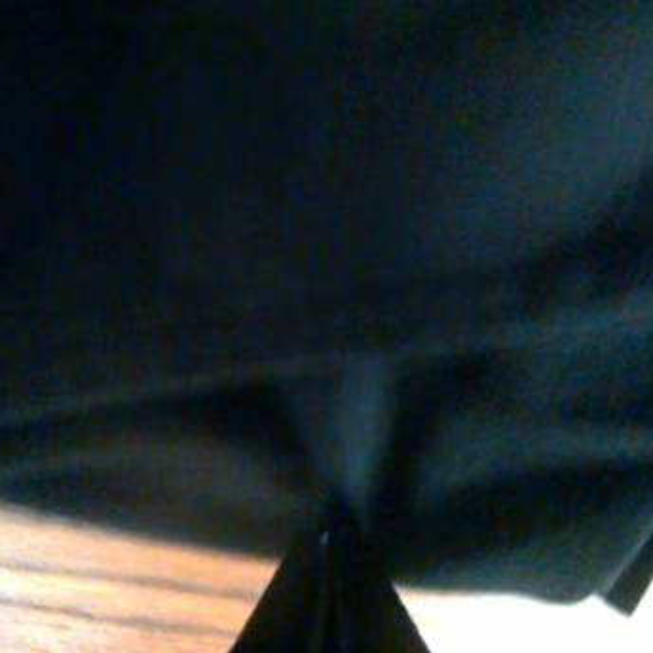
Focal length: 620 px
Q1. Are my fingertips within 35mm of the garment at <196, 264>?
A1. nope

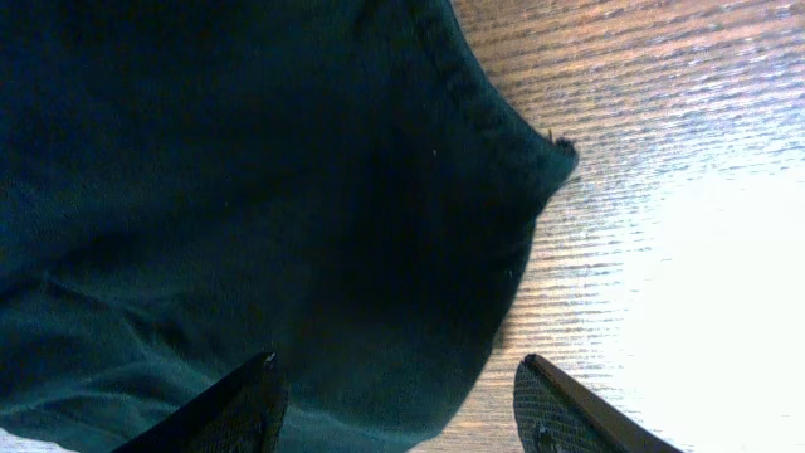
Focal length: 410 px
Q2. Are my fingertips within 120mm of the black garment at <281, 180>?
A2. yep

